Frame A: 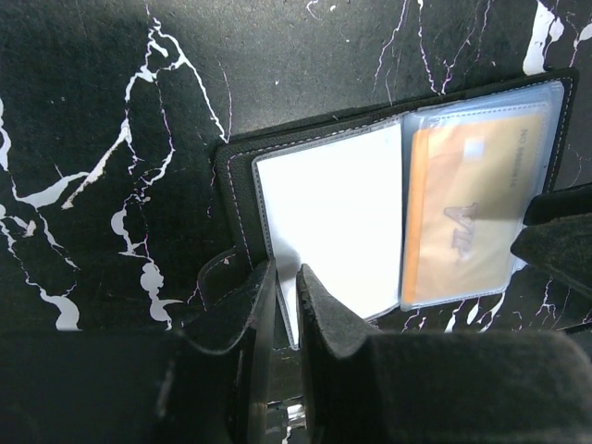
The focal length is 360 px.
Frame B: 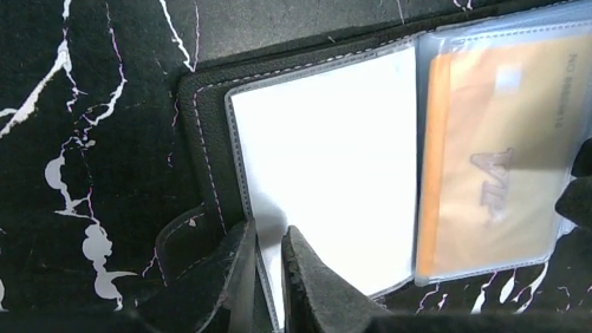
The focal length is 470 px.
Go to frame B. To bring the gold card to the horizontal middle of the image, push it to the left.
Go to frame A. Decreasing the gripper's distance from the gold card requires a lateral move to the right.
